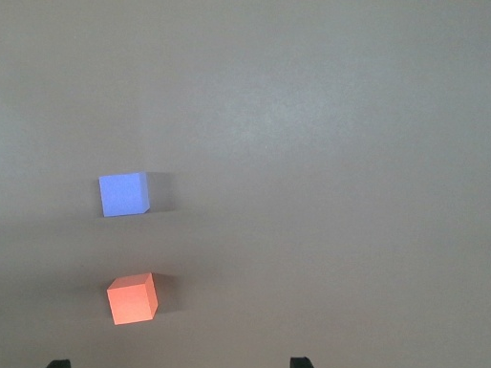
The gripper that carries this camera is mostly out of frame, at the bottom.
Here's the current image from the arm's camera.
What lateral offset do the fingertips have to make up to be aligned with the blue block located at (x=123, y=190)?
Answer: From here, 105mm to the left.
What is the separation between the fingertips and the orange block located at (x=132, y=295)?
Answer: 427mm away.
How far is the blue block located at (x=123, y=190) beyond where the jaws currently end, along the gripper axis?
Answer: I'd say 386mm.
From the gripper's perspective, how far above or below its aim is the blue block located at (x=123, y=190)?
Answer: 73mm up in the tool frame.
